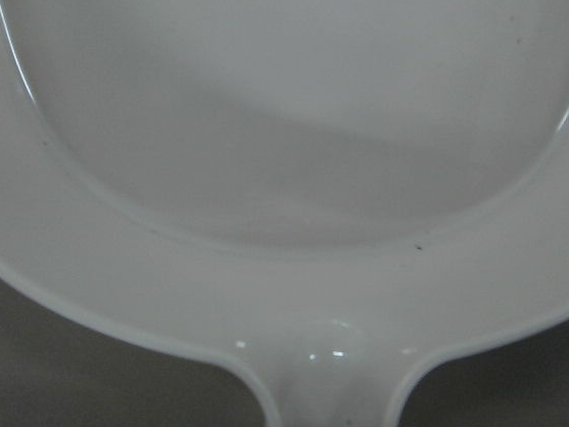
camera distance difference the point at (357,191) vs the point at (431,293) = 2.5 cm
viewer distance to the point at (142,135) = 15.7 cm
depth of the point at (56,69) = 15.6 cm
